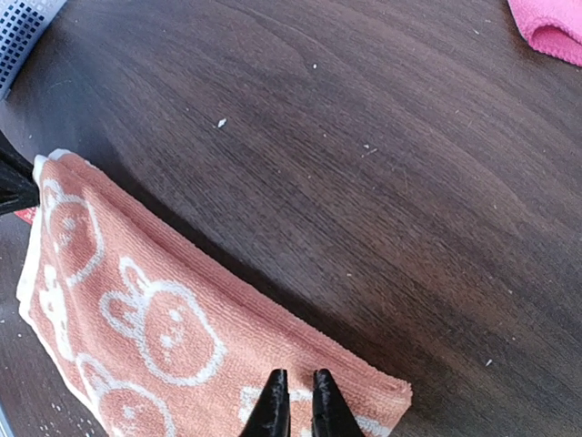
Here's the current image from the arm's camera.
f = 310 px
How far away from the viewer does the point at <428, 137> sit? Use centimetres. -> 11.5 centimetres
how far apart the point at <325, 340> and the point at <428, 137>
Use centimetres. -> 8.9 centimetres
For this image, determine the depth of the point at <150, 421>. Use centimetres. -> 11.2 centimetres
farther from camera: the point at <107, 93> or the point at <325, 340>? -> The point at <107, 93>
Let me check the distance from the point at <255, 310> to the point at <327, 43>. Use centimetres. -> 12.8 centimetres
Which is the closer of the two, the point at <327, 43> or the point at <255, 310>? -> The point at <255, 310>
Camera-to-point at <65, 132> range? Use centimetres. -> 19.9 centimetres
